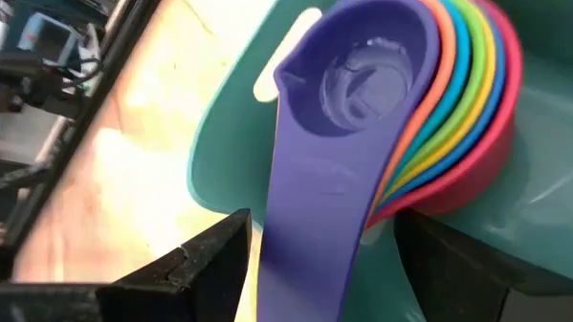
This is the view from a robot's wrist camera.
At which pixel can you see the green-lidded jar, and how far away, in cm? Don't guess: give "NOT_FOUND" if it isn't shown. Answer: NOT_FOUND
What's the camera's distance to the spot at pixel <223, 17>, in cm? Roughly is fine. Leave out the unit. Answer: 33
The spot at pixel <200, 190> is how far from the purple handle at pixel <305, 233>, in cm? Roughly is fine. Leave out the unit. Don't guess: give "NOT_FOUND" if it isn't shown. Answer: 6
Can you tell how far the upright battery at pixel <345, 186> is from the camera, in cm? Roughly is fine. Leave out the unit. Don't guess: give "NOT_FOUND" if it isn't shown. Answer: NOT_FOUND
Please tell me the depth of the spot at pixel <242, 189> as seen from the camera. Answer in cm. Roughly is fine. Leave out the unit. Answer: 15
